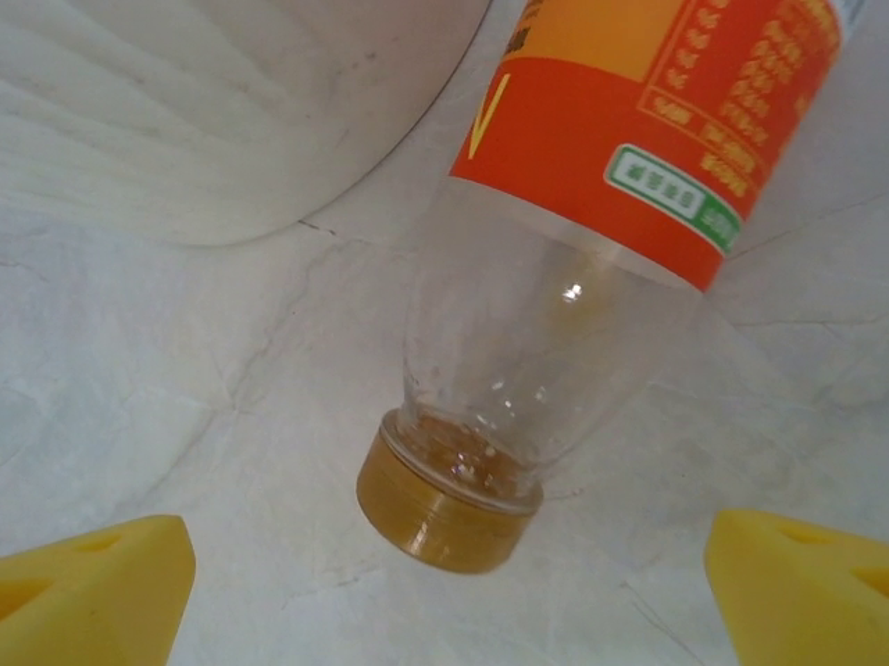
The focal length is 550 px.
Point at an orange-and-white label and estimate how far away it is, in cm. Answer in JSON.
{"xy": [641, 118], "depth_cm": 8.4}
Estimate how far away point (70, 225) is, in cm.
24.4
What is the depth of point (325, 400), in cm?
17.4
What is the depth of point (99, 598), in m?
0.07
